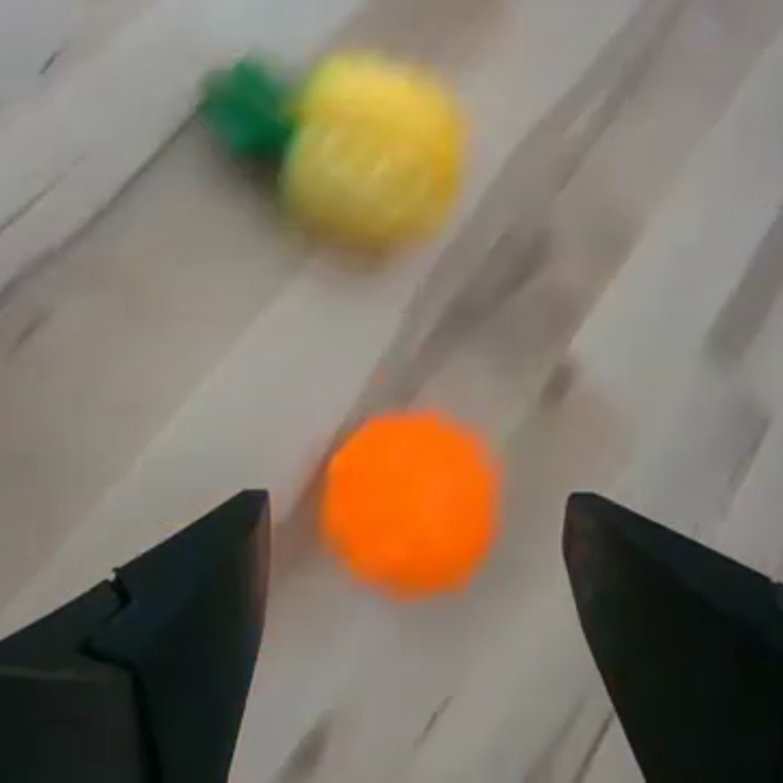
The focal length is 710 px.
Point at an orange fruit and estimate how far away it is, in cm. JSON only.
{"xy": [409, 501], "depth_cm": 18.5}
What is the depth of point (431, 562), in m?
0.186
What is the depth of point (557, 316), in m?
0.251
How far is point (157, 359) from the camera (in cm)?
20.3
